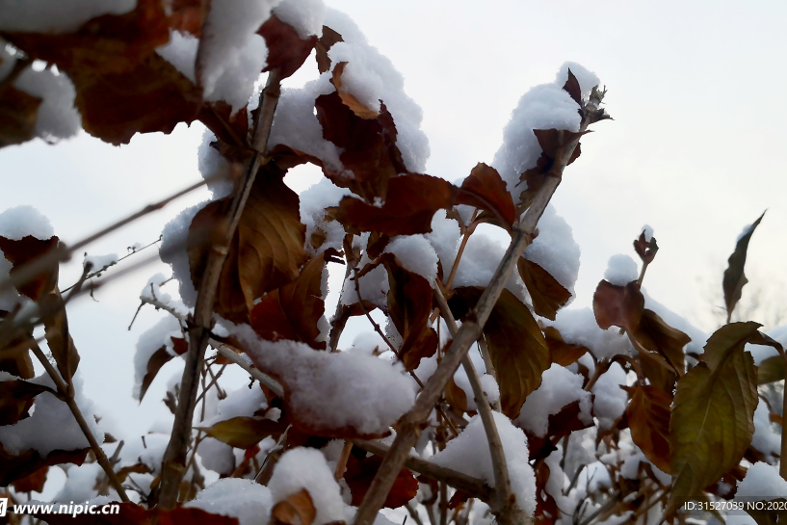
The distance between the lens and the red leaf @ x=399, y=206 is 22 centimeters.
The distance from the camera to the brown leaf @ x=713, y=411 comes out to 26 centimeters.
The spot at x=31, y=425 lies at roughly 28 centimeters from the camera.
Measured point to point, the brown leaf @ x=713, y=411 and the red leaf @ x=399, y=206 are 15 centimeters apart.
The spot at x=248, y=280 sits 22 centimeters from the camera.
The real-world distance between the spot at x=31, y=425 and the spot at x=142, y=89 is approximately 18 centimeters.
